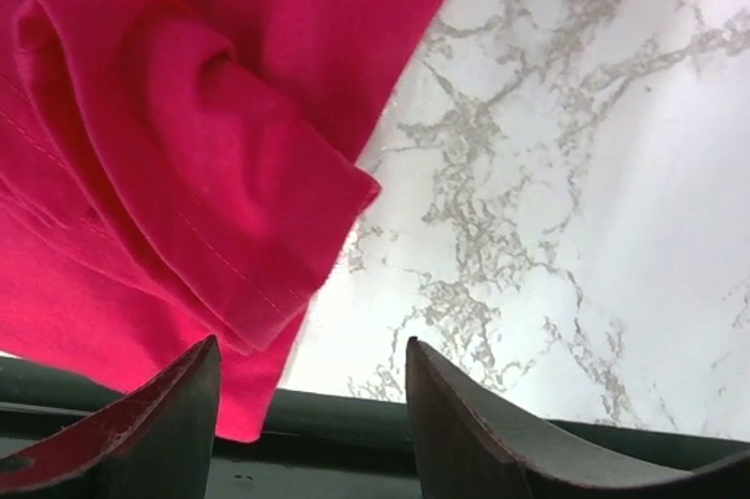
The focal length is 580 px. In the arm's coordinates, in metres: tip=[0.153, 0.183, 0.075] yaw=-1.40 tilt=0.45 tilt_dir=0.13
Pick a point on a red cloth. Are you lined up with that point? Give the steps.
Red cloth: at (113, 119)
Going straight down, the gripper lands at: (309, 309)
Gap right in the image ≈ -0.047 m
Gap up in the image ≈ 0.059 m
Image right, in the arm's axes = (cos(yaw), sin(yaw)) = (cos(-1.40), sin(-1.40)) = (0.170, -0.985)
Image up, in the arm's axes = (-sin(yaw), cos(yaw)) = (0.985, 0.170)
Move = gap right × image right + gap up × image up = -0.047 × (0.170, -0.985) + 0.059 × (0.985, 0.170) = (0.050, 0.056) m
Target = tip + move = (0.153, 0.183) + (0.050, 0.056) = (0.203, 0.239) m
Length of the move = √(0.050² + 0.056²) = 0.075 m
Lined up (within 0.02 m)? 0.075 ≥ 0.02, so no
